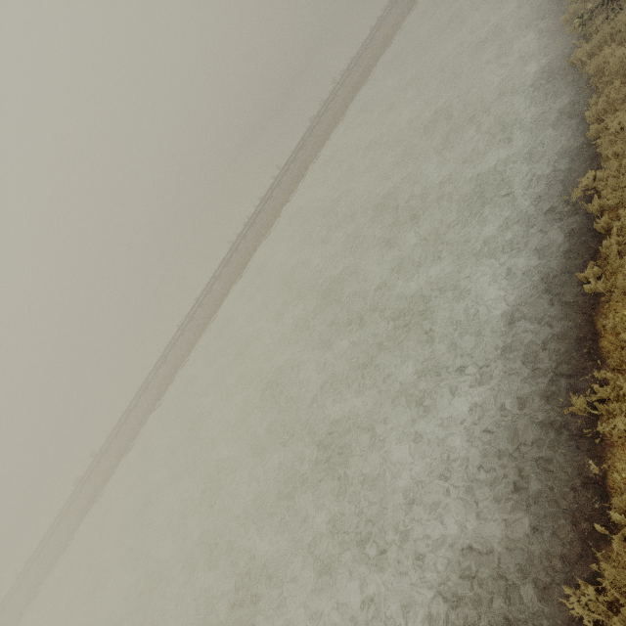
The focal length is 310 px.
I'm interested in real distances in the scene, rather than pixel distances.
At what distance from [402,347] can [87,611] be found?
23.3 metres

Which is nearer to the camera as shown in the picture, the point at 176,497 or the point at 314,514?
the point at 314,514

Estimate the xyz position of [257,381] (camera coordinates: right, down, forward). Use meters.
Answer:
(-2.86, 3.57, 16.20)

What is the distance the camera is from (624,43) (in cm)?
848

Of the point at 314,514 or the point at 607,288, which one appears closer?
the point at 607,288

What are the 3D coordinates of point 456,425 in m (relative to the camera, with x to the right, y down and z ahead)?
(3.54, 2.79, 7.74)

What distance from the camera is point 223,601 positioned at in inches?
419

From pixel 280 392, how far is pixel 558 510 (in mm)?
10404

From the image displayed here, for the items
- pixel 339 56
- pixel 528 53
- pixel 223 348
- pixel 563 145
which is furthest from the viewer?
pixel 339 56

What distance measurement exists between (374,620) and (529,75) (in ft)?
59.9

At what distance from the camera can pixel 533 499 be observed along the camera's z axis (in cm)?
593

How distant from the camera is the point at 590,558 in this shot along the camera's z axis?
5023 mm

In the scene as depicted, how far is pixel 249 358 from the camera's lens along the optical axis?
18219 mm

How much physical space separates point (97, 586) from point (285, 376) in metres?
17.6

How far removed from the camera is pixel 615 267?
661 cm

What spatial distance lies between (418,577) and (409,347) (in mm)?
5722

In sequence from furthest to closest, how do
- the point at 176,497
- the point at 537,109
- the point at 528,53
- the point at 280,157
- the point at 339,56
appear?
the point at 339,56 > the point at 280,157 > the point at 176,497 > the point at 528,53 > the point at 537,109

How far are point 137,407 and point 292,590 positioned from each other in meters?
22.2

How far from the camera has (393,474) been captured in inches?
329

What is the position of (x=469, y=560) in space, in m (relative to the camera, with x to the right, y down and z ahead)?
(3.11, 4.94, 6.24)

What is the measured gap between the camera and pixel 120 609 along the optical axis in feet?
49.6

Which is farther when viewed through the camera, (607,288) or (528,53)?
(528,53)

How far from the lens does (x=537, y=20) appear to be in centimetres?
1344
